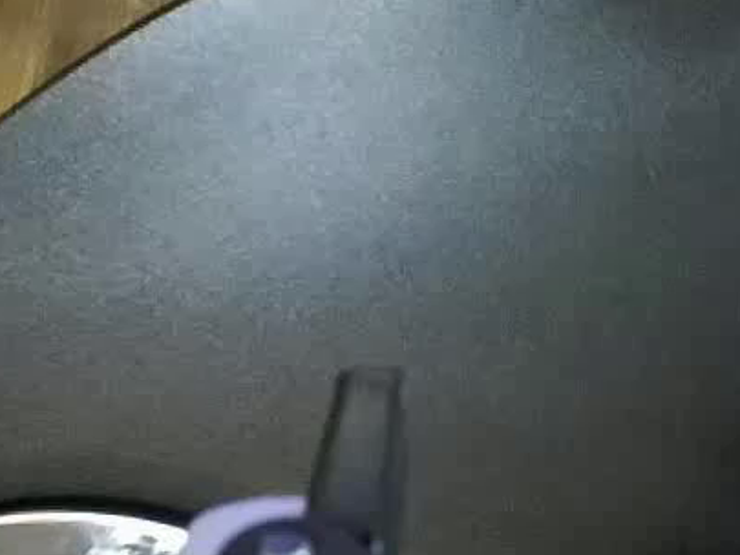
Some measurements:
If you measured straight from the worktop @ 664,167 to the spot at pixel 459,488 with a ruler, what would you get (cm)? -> Roughly 14.5 centimetres in a straight line.
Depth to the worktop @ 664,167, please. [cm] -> I'd say 45.7 centimetres.
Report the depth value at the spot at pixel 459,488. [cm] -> It's roughly 50.7 centimetres from the lens.
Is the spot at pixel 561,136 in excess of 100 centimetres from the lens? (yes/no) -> No.
